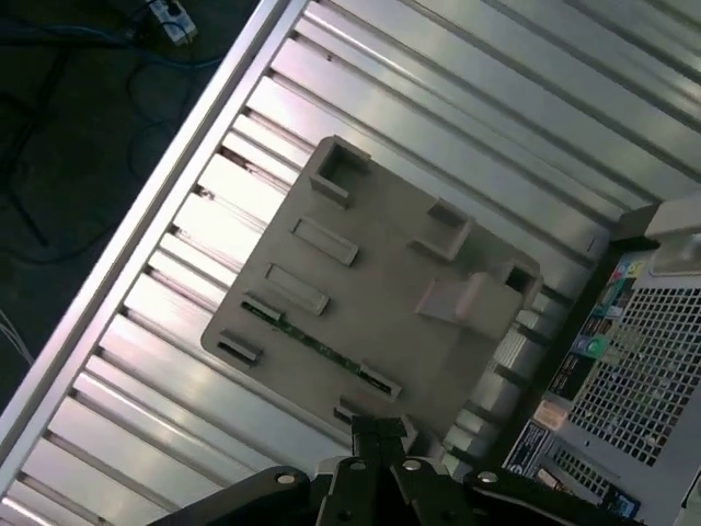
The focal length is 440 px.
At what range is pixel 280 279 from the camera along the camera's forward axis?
1.148 ft

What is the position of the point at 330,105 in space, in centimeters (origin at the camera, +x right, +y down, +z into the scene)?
(-1.6, -14.2, 37.6)

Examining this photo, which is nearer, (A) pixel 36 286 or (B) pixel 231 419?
(B) pixel 231 419

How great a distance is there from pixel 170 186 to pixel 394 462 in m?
0.320

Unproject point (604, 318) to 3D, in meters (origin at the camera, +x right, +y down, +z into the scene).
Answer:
(0.199, 0.038, 0.335)

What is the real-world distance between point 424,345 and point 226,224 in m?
0.195

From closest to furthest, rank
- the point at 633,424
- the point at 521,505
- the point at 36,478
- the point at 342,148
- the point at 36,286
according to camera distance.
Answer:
the point at 521,505
the point at 633,424
the point at 342,148
the point at 36,478
the point at 36,286

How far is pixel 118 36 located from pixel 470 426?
1.269 m

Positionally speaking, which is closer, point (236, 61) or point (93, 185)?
point (236, 61)

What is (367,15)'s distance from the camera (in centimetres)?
37.7

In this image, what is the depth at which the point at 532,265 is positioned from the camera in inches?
14.47

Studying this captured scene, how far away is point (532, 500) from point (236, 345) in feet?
0.866

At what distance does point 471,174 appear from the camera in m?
0.374

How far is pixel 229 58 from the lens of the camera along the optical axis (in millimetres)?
372

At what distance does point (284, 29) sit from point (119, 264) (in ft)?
0.810

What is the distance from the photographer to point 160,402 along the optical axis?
361 mm

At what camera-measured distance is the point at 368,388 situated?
13.84 inches

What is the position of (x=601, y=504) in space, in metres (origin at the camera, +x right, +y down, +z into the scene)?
(0.143, 0.133, 0.243)

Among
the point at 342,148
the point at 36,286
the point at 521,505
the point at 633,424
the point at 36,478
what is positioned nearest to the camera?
the point at 521,505

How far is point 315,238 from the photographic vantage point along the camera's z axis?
35.3cm

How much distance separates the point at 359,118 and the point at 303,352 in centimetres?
20.4

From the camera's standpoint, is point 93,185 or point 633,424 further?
point 93,185

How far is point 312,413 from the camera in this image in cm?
35.7
